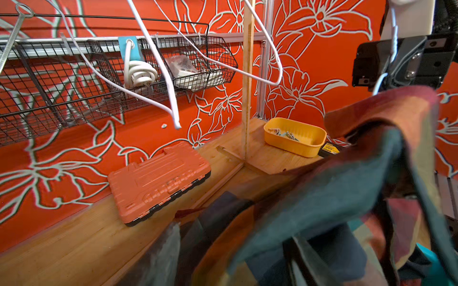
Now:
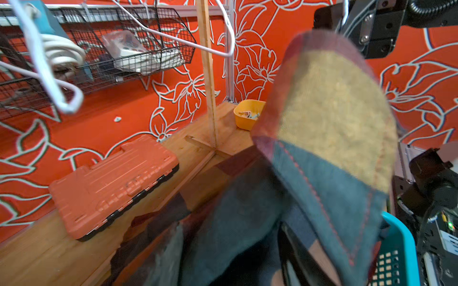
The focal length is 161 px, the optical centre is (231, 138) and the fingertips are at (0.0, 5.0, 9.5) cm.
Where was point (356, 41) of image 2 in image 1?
[403, 76]
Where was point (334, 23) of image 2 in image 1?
[381, 59]
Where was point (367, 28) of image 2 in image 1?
[414, 64]
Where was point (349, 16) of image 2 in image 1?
[398, 54]
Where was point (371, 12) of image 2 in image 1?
[420, 51]
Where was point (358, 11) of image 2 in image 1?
[407, 51]
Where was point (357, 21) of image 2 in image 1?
[406, 59]
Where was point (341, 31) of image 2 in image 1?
[390, 68]
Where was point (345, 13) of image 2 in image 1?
[393, 51]
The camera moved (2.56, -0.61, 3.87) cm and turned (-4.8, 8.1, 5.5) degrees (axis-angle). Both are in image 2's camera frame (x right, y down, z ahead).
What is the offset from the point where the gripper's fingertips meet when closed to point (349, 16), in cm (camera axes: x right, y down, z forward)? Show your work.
In image 1: (398, 54)
Lens distortion: small, but non-square pixels can throw off triangulation
Estimated depth ≈ 18.4 cm
Right of the camera ≈ 13.5 cm
Down from the camera ≈ -13.1 cm
Offset = (right, down, depth) − fingertips = (13.5, -13.1, 18.4) − (0.0, 5.0, 9.5) = (13.5, -18.1, 8.9) cm
Between the fingers? no
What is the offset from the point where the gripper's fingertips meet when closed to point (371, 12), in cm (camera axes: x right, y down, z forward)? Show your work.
In image 1: (420, 51)
Lens distortion: small, but non-square pixels can throw off triangulation
Estimated depth ≈ 18.9 cm
Right of the camera ≈ 16.5 cm
Down from the camera ≈ -13.9 cm
Offset = (right, down, depth) − fingertips = (16.5, -13.9, 18.9) − (0.0, 5.0, 9.5) = (16.5, -18.9, 9.4) cm
Between the fingers? no
